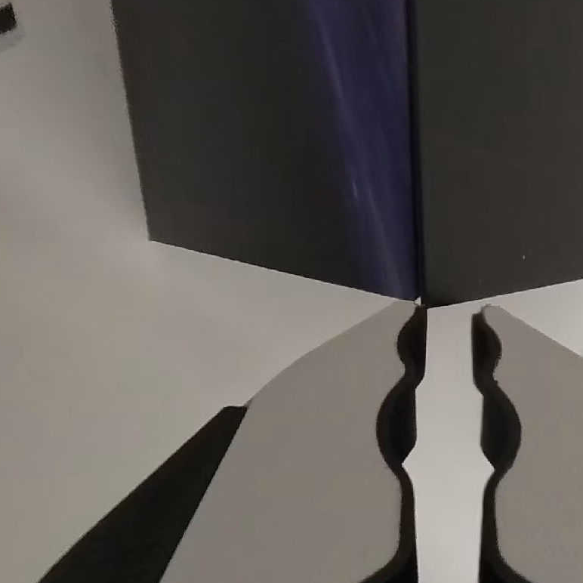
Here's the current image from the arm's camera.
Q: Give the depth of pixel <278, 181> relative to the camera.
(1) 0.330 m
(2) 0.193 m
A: (2)
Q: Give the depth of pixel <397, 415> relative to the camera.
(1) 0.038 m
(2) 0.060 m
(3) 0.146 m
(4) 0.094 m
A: (4)
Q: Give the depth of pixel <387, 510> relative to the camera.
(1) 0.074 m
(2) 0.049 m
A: (1)
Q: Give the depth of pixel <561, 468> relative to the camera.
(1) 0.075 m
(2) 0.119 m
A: (1)
